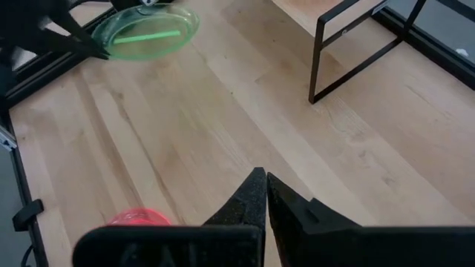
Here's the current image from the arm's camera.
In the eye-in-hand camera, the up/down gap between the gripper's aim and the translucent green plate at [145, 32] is 0.07 meters up.
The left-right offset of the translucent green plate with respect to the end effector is 0.15 meters to the left.
